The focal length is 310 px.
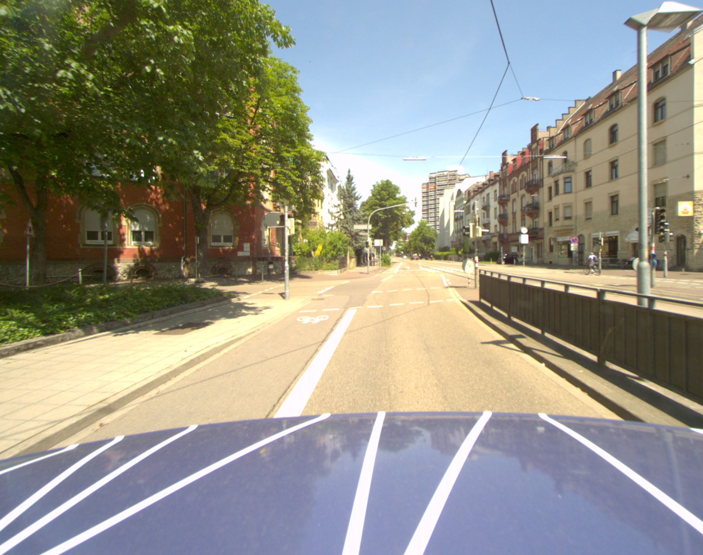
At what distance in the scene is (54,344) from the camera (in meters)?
5.92

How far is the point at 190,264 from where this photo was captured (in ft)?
71.8

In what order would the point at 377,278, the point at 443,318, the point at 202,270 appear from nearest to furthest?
the point at 443,318 → the point at 202,270 → the point at 377,278

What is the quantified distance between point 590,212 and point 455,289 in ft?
88.8

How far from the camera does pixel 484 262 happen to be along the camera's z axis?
57553 mm

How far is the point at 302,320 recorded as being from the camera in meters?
8.95

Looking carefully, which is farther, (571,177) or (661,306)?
(571,177)

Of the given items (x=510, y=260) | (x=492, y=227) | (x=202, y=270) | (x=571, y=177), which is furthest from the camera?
(x=492, y=227)

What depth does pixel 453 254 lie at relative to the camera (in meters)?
77.4

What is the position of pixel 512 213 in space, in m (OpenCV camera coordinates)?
(28.24, -11.21, 51.51)

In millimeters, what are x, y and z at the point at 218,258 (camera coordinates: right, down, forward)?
(-8927, -1342, 22542)

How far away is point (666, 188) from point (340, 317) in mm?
29738

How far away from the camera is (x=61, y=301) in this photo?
758 cm

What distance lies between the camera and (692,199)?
20.1 meters

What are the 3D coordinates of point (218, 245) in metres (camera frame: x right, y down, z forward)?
(-9.06, -2.28, 22.77)

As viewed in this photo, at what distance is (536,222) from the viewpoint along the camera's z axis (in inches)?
1716

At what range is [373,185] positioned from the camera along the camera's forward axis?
149 feet

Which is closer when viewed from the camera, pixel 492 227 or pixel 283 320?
pixel 283 320

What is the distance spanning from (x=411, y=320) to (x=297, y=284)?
10992mm

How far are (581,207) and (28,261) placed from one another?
45608 mm

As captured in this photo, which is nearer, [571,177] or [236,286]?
[236,286]

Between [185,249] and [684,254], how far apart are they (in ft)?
118

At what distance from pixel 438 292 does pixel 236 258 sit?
1486 centimetres
